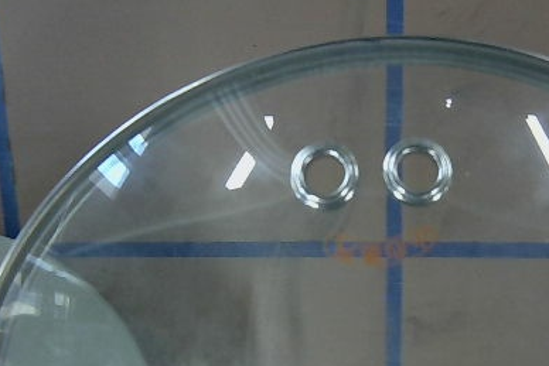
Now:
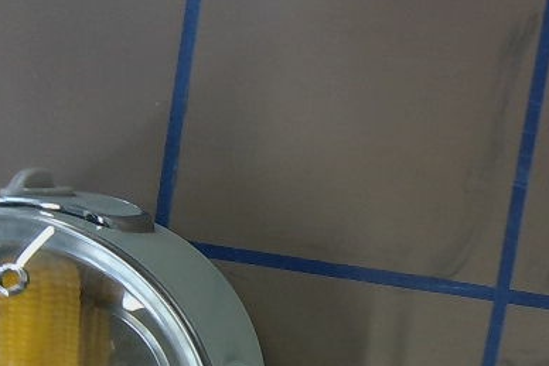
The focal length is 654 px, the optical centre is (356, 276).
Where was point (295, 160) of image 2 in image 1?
hidden
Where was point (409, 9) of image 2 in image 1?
out of view
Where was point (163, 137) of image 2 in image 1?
out of view
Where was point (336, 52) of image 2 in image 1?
[156, 0]
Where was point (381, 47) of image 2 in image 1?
out of view
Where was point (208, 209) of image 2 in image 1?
[57, 204]
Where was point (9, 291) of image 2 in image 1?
out of view
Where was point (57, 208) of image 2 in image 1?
out of view
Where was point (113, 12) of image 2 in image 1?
out of view
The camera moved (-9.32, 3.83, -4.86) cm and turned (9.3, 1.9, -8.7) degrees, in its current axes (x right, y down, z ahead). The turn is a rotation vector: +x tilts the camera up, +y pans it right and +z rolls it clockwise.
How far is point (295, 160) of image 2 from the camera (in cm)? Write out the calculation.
In image 1: hidden, so can't triangulate
Depth ≈ 44.9 cm
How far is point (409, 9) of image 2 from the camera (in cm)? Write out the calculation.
In image 1: out of view, so can't triangulate
Depth ≈ 43.9 cm
